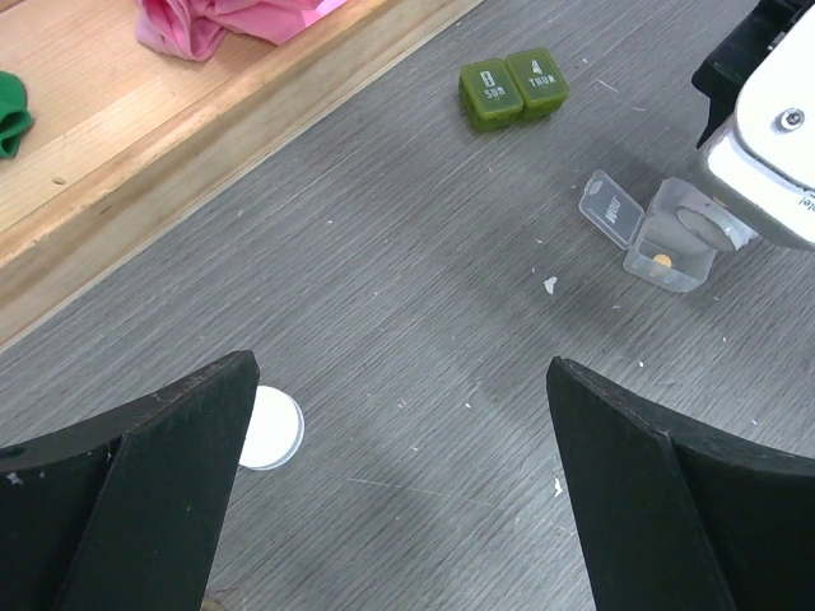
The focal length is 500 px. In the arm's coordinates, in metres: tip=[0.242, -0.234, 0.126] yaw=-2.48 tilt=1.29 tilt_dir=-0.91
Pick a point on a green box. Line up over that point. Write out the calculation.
Green box: pixel (490, 96)
Where the gripper would land: (404, 428)
Gap right in the image ≈ 0.050 m
Gap up in the image ≈ 0.188 m
Image right, in the arm's axes = (cos(yaw), sin(yaw)) = (cos(-2.48), sin(-2.48)) = (-0.789, -0.614)
Image up, in the arm's axes = (-sin(yaw), cos(yaw)) = (0.614, -0.789)
Move = gap right · image right + gap up · image up = 0.050 · (-0.789, -0.614) + 0.188 · (0.614, -0.789) = (0.076, -0.179) m
Goal = tip + move = (0.242, -0.234) + (0.076, -0.179) = (0.318, -0.413) m
Length of the move = √(0.076² + (-0.179)²) = 0.194 m
Lined up to begin with (within 0.02 m)? 0.194 ≥ 0.02, so no
